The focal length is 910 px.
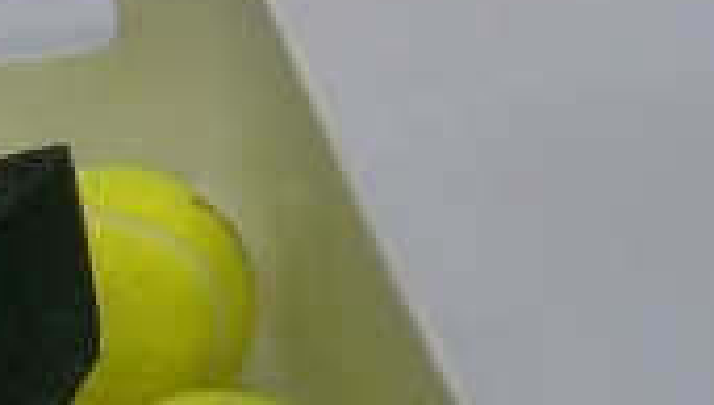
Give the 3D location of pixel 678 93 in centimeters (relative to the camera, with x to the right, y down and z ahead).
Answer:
(13.1, -4.4, 36.5)

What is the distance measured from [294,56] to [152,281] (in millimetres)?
57

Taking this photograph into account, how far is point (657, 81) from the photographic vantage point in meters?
0.368

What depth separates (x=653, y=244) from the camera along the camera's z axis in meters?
0.308

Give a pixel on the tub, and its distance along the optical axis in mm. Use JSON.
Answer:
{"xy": [377, 290], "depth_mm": 172}

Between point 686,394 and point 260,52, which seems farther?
point 686,394

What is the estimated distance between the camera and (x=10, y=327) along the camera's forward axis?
0.082 metres

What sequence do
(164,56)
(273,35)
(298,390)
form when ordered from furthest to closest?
1. (164,56)
2. (298,390)
3. (273,35)

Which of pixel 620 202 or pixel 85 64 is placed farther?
pixel 620 202

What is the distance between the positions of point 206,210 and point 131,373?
0.041 m

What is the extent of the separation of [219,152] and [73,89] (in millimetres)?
42

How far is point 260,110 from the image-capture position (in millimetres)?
222

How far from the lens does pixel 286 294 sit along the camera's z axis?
225 millimetres

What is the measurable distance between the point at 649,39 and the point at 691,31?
23 millimetres

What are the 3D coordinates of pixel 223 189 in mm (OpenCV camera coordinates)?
(-38, -3, 267)

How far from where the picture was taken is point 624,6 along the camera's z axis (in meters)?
0.398

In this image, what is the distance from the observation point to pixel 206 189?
27.8cm

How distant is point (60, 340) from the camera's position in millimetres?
90
